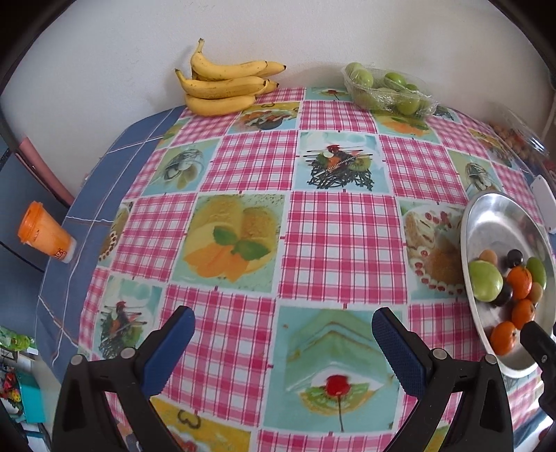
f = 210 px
Looking through the camera, the surface at (392,133) is about 275 mm away.
In this image, the depth of the surface at (176,98) is roughly 434 mm.
Of the surface at (302,369) and the surface at (203,308), the shallower in depth is the surface at (302,369).
In camera coordinates, the surface at (163,348) has a depth of 70 mm.
The surface at (390,218) is farther from the camera than the surface at (440,372) by 161 mm.
